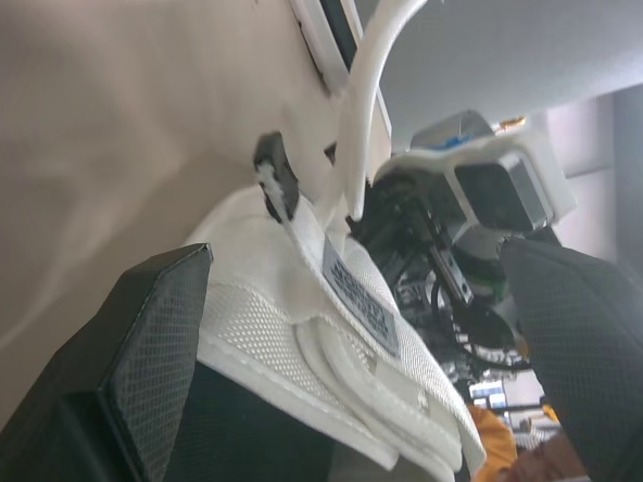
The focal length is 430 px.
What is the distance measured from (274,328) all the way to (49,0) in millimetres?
114

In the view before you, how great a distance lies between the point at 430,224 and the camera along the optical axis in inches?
9.09

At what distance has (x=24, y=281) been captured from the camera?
0.095m

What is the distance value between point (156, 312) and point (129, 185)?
75mm

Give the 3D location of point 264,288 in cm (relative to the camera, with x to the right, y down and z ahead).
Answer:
(-1.7, 1.4, 12.4)

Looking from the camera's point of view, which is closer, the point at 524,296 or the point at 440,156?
the point at 524,296

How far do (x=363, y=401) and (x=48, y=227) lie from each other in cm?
9.6

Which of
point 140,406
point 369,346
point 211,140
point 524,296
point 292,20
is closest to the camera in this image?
point 140,406

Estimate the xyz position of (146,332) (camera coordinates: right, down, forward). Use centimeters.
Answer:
(-2.7, 1.4, 6.6)

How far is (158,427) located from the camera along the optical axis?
0.069 m

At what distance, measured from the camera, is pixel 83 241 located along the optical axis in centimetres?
11.2

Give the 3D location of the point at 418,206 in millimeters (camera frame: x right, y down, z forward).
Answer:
(52, -19, 231)

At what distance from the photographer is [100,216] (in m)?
0.119

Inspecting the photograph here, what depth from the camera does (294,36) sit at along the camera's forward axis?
344 millimetres

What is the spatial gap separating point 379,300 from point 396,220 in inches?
3.58

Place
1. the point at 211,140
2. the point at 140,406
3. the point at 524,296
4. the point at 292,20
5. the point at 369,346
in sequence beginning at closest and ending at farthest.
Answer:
the point at 140,406, the point at 524,296, the point at 369,346, the point at 211,140, the point at 292,20

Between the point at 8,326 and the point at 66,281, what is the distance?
17mm

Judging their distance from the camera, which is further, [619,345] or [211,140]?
[211,140]

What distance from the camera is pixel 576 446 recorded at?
0.248ft

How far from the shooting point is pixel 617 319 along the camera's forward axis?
0.212ft

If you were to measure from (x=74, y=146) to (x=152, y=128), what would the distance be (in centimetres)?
3.7

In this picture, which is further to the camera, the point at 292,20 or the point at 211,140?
the point at 292,20

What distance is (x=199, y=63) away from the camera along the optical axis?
19.3 centimetres
